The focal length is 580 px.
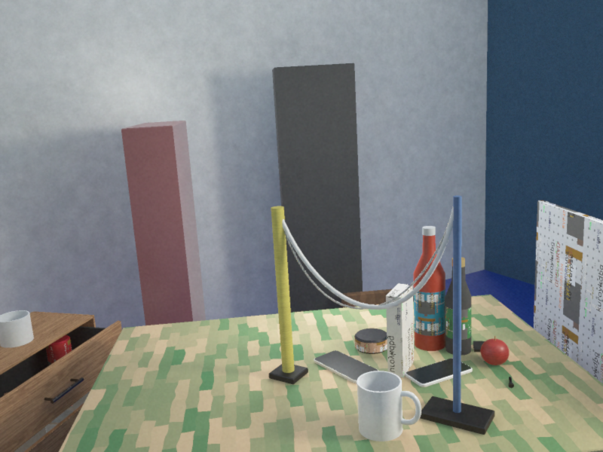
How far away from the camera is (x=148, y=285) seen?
2.313 meters

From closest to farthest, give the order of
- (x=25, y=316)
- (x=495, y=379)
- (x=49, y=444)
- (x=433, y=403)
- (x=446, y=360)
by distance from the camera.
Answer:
(x=433, y=403)
(x=495, y=379)
(x=446, y=360)
(x=49, y=444)
(x=25, y=316)

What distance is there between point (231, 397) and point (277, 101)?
1.807m

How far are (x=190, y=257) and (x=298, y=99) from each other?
3.063 feet

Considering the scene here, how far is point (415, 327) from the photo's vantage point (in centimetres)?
142.9

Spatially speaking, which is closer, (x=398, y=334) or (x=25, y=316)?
(x=398, y=334)

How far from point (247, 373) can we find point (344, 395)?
0.249m

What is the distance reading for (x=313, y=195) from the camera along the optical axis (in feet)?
9.486

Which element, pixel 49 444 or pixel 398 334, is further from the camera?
pixel 49 444

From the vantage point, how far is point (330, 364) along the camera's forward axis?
135.7 cm

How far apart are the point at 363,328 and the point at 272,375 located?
14.00 inches

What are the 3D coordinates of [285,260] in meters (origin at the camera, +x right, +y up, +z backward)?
(-0.035, -0.074, -1.259)

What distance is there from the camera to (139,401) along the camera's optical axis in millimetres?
1253

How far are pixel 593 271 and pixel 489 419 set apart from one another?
60.2 cm

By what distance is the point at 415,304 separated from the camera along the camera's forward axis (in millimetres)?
1414

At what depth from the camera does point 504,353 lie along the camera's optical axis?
4.258ft

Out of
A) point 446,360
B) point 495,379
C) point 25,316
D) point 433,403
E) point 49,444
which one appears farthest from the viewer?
point 25,316

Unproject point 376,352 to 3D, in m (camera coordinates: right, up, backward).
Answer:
(0.182, -0.309, -1.411)

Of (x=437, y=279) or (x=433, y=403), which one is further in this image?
(x=437, y=279)

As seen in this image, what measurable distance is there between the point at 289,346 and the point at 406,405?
287 mm

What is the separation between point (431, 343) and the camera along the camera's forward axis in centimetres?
140.8

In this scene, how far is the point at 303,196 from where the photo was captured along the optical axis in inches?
113.68

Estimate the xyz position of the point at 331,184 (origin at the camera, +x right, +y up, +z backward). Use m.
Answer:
(0.148, 0.205, -2.889)
